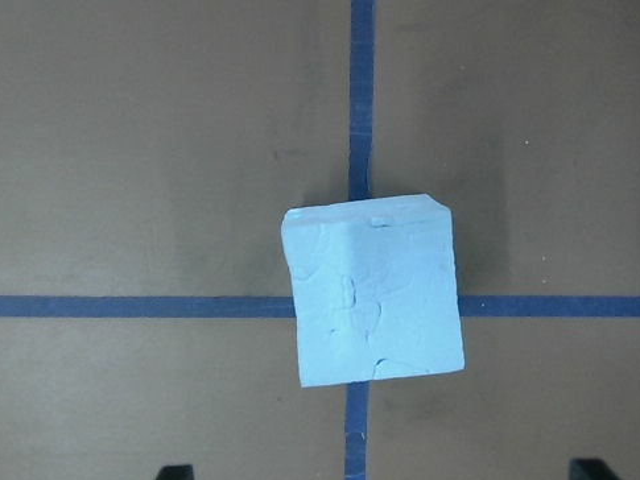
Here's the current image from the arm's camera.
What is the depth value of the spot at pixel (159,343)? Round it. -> approximately 0.28 meters
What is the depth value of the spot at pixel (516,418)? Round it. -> approximately 0.28 meters
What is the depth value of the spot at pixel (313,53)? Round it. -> approximately 0.25 meters
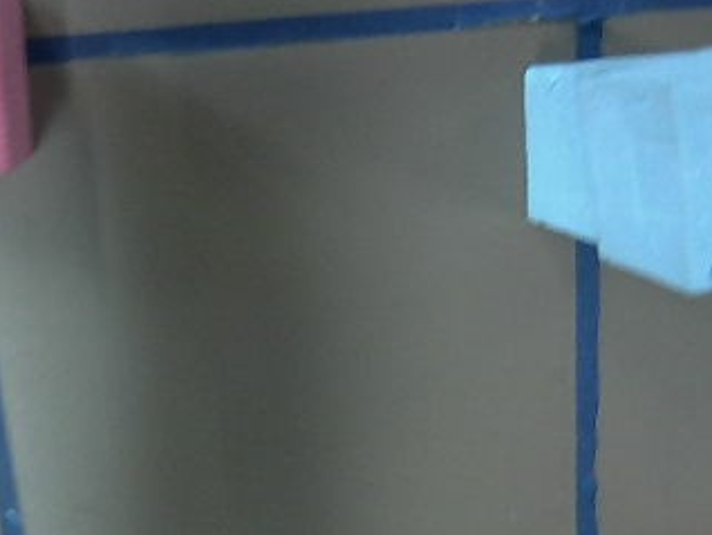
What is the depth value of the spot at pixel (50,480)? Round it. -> approximately 0.40 meters
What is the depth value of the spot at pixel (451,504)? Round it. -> approximately 0.44 meters
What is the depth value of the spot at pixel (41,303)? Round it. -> approximately 0.39 meters
